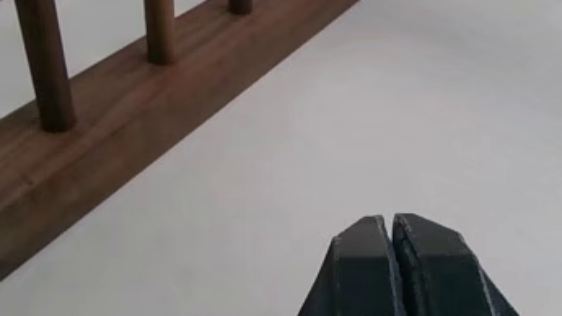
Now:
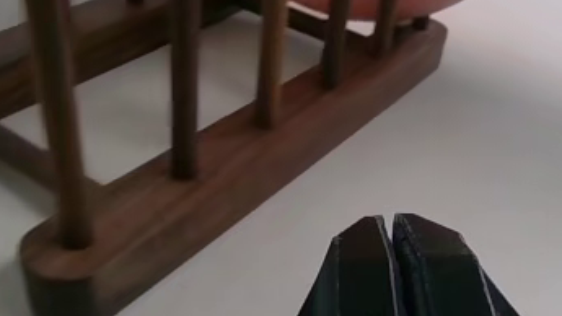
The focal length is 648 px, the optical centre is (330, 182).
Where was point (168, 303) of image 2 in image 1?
[43, 280]
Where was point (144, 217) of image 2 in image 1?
[3, 180]
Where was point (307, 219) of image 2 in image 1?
[216, 169]
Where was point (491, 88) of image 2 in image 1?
[435, 10]
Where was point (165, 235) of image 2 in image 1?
[31, 200]
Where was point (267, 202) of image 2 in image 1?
[171, 152]
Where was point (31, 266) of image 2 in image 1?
out of view
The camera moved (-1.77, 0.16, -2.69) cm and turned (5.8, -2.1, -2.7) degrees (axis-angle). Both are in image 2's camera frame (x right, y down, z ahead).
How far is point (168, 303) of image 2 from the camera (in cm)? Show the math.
Same point in image 1: (43, 280)
Lens distortion: small
Without the rotation = (43, 280) rotated by (-5.8, 2.1, 2.7) degrees = (60, 333)
Shift in x = 60 − 168 = -108 px
Pixels from centre = 60 − 330 = -270 px
Depth = (focal length × move right − pixels from centre × move ahead) ÷ shift = (648 × (-1.77) − (-270) × (-2.69)) ÷ (-108) = (-1146.96 − 726.3) ÷ (-108) = -1873.26 ÷ (-108) = 17.3 cm
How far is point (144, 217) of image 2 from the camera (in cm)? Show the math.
Same point in image 1: (3, 180)
Lens distortion: small
Without the rotation = (3, 180) rotated by (-5.8, 2.1, 2.7) degrees = (30, 231)
Shift in x = 30 − 144 = -114 px
Pixels from centre = 30 − 330 = -300 px
Depth = (focal length × move right − pixels from centre × move ahead) ÷ shift = (648 × (-1.77) − (-300) × (-2.69)) ÷ (-114) = (-1146.96 − 807) ÷ (-114) = -1953.96 ÷ (-114) = 17.1 cm
